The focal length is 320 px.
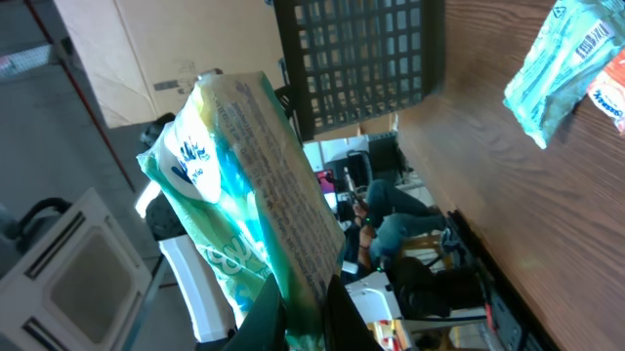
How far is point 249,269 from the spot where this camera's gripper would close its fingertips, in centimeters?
1.9

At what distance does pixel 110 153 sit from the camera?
3.28 m

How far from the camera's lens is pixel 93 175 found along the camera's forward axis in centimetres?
316.0

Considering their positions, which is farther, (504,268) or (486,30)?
(504,268)

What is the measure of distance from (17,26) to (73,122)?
89.3cm

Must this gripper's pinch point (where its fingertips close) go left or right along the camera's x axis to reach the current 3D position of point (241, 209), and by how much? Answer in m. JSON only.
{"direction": "left", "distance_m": 0.017}

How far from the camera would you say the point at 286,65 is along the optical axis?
51.2 cm

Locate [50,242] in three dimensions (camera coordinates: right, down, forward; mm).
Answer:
(-1480, 390, 1789)

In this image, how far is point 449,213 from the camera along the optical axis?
24.19 inches

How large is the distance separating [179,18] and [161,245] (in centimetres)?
63.2

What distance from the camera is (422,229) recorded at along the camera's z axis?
1.89 m

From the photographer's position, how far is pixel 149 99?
2.926 ft

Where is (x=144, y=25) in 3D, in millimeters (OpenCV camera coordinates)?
(-432, -387, 819)

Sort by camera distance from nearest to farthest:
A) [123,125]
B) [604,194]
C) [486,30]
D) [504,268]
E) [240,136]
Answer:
[240,136] < [604,194] < [486,30] < [504,268] < [123,125]

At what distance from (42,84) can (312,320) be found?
149.21 inches

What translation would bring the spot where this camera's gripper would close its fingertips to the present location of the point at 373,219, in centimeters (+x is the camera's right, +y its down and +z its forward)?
(43.7, 28.0, 207.8)

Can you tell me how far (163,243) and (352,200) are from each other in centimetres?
221.6

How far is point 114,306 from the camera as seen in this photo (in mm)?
2091

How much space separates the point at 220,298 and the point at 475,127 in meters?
0.47

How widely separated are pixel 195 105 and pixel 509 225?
478mm

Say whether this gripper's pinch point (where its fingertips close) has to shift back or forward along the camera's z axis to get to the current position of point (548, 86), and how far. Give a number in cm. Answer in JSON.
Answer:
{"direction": "forward", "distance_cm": 18.8}

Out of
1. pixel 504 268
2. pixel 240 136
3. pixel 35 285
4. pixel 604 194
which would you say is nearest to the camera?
pixel 240 136

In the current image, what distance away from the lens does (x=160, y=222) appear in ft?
1.47

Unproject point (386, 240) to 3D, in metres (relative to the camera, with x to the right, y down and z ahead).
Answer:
(0.452, 0.393, 1.874)

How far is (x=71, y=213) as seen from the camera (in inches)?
78.57

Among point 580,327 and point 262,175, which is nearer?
point 262,175

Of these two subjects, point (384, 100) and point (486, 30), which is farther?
point (384, 100)
